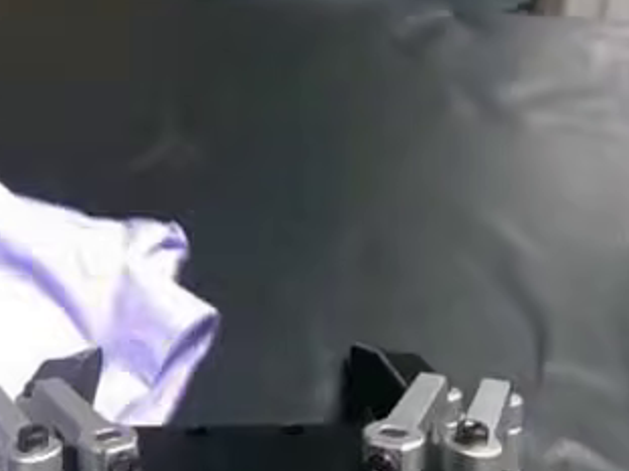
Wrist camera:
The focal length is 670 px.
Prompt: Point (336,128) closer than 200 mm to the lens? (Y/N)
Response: N

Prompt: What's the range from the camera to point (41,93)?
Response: 393 mm

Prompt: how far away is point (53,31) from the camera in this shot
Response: 473 mm

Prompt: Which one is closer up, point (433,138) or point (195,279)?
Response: point (195,279)

